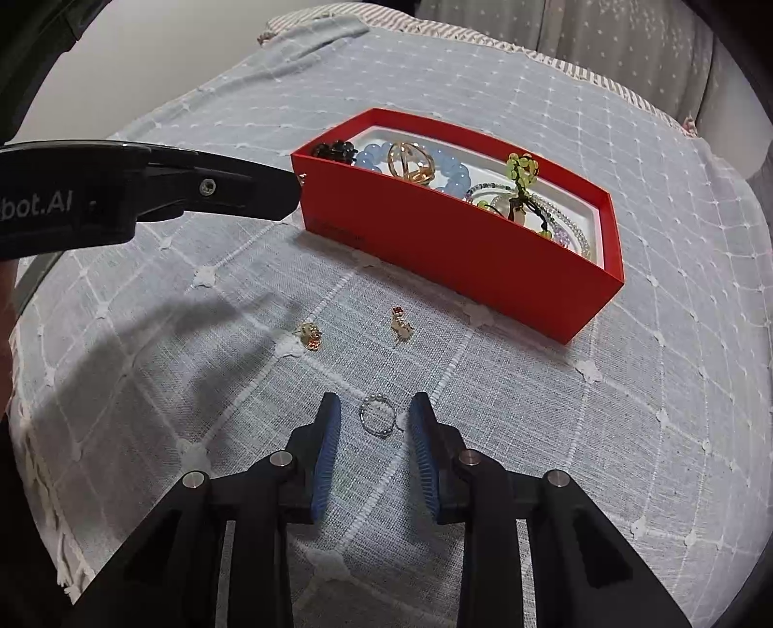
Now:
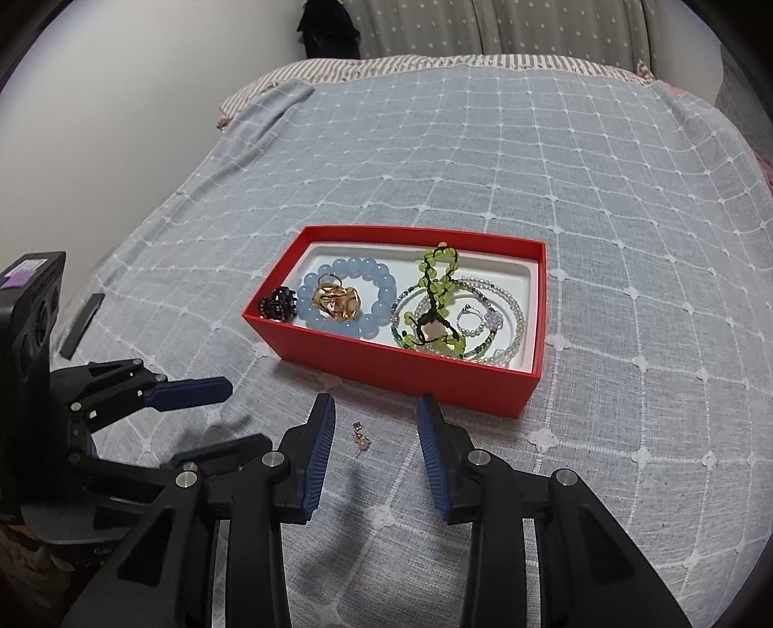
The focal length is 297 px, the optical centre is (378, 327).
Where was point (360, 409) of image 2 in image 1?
[401, 294]
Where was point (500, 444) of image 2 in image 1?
[551, 365]
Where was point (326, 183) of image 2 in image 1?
[370, 104]
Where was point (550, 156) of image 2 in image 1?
[587, 155]
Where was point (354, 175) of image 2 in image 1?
[400, 105]
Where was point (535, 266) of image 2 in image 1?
[596, 211]
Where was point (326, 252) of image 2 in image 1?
[388, 137]
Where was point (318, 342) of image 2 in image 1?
[385, 196]
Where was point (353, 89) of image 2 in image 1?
[408, 41]
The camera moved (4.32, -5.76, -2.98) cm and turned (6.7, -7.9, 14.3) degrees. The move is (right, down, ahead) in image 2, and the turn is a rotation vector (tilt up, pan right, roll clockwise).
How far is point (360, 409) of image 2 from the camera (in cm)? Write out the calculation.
Match in image 1: (401, 294)
Lens distortion: small
Without the rotation = (401, 294) rotated by (-6.7, 7.9, -14.3) degrees = (437, 318)
Disparity in y = 318 - 409 = -91 px
Pixels from centre = 318 - 327 = -9 px
Depth = (focal length × move down - pixels from centre × move ahead) / disparity = (297 × (-5.76) - (-9) × (-2.98)) / (-91) = (-1710.72 - 26.82) / (-91) = -1737.54 / (-91) = 19.1 cm
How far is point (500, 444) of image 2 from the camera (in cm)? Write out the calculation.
Match in image 1: (551, 365)
Lens distortion: too large to triangulate
Depth by eye ≈ 15.1 cm
